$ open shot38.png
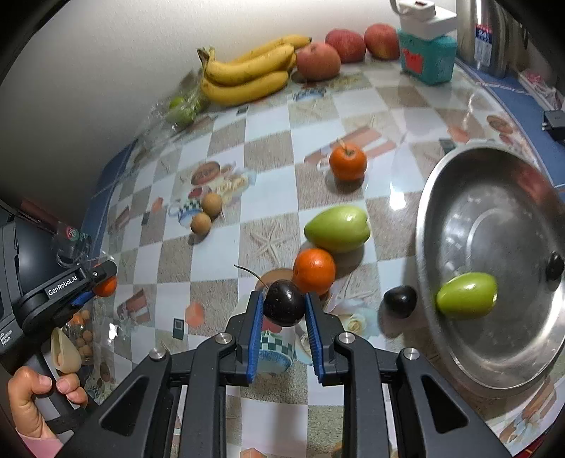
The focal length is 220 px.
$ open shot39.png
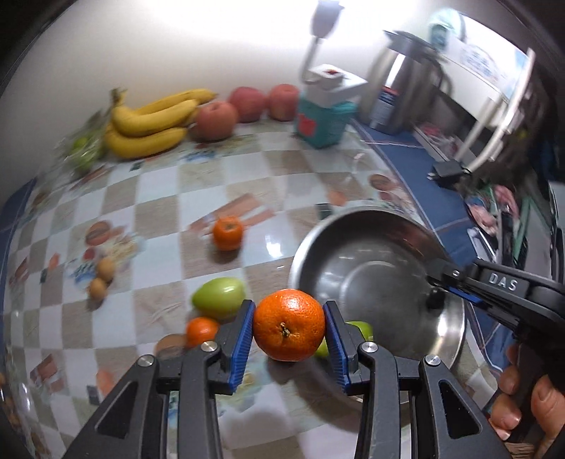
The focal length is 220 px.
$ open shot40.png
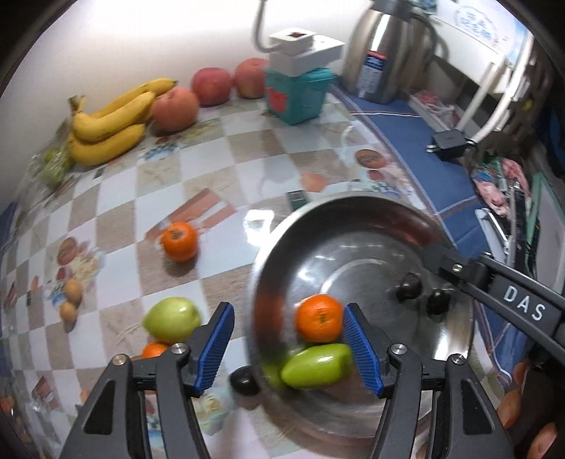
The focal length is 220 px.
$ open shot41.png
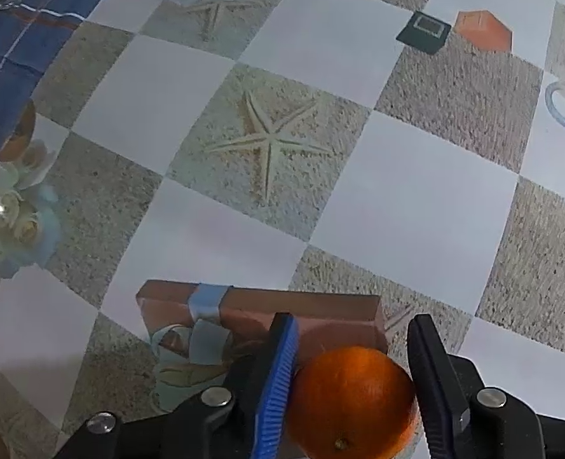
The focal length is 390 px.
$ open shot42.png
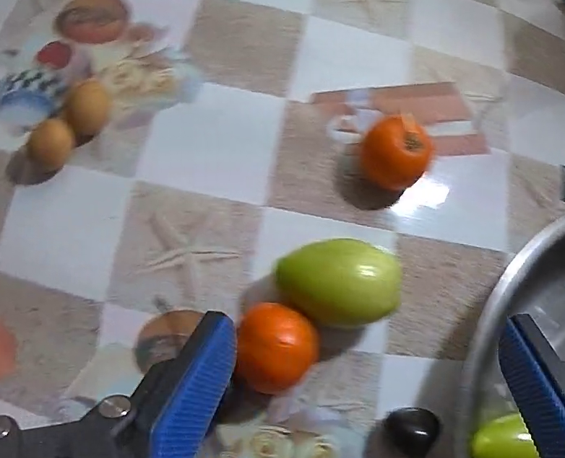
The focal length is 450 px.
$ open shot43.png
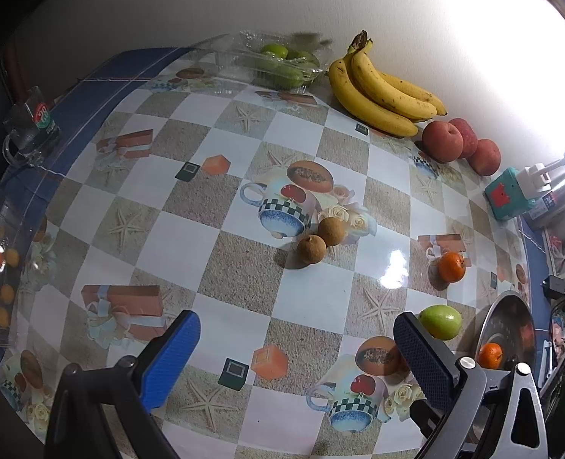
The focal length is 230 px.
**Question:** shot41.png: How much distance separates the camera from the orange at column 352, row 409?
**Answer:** The orange at column 352, row 409 is at a depth of 93 mm.

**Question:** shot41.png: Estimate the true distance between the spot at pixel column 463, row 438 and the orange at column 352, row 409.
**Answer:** As the crow flies, the spot at pixel column 463, row 438 to the orange at column 352, row 409 is 35 mm.

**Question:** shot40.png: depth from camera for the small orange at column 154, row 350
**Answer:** From the lens, the small orange at column 154, row 350 is about 135 mm away.

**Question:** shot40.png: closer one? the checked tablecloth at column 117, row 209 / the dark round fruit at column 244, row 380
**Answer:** Comparing the checked tablecloth at column 117, row 209 and the dark round fruit at column 244, row 380, the smaller distance from the camera belongs to the dark round fruit.

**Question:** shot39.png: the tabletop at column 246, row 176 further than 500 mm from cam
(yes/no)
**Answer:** no

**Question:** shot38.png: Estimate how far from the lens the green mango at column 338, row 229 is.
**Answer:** Looking through the camera, the green mango at column 338, row 229 is about 161 mm away.

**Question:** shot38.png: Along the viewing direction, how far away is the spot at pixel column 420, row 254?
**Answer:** Relative to the camera, the spot at pixel column 420, row 254 sits at a depth of 133 mm.

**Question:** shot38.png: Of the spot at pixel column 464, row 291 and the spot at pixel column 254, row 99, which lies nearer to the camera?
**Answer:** Between the spot at pixel column 254, row 99 and the spot at pixel column 464, row 291, the nearer to the camera turns out to be the spot at pixel column 464, row 291.

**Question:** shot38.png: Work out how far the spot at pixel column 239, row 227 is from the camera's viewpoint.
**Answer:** The camera is separated from the spot at pixel column 239, row 227 by 236 mm.

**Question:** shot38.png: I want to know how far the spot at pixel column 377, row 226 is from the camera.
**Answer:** The range from the camera to the spot at pixel column 377, row 226 is 183 mm.

